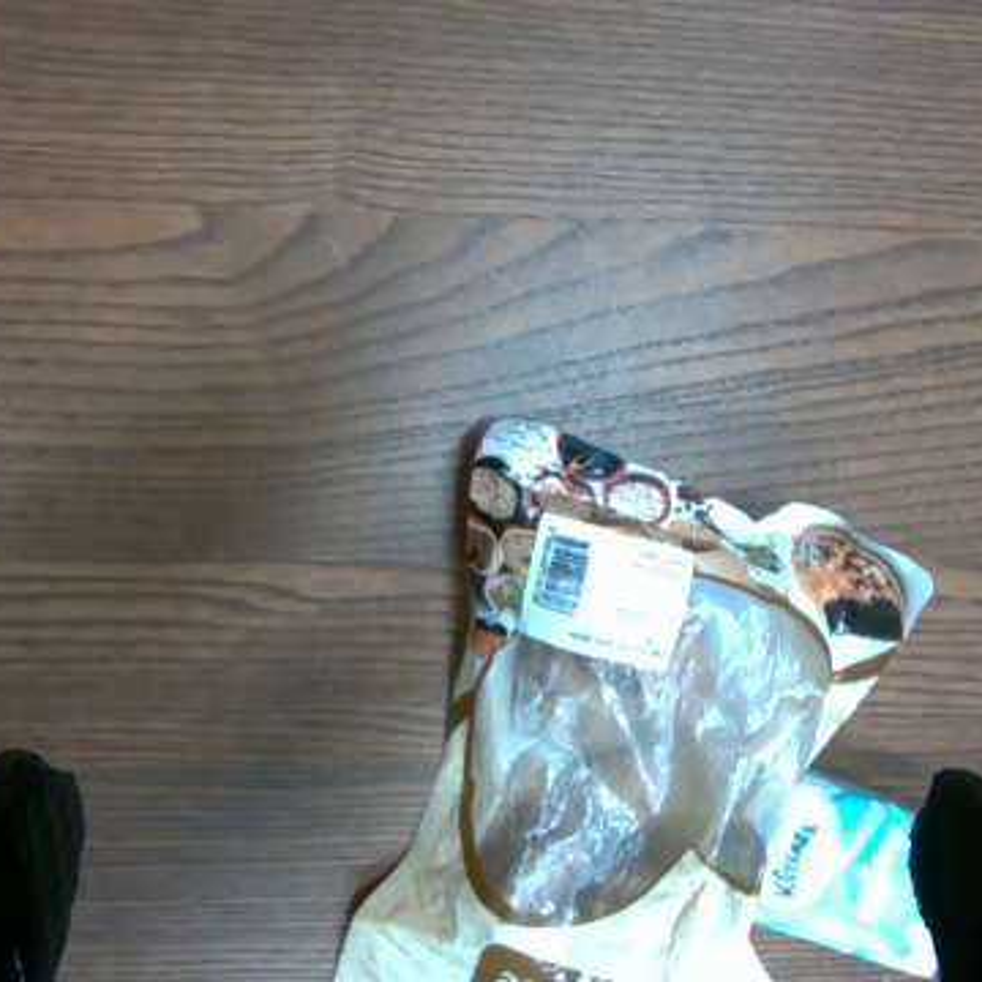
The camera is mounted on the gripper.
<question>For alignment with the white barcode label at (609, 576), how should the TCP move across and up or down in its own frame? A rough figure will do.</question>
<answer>Go 0.04 m to the right and 0.07 m down.</answer>
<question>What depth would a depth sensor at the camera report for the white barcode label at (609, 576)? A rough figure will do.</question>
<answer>Around 0.27 m.</answer>
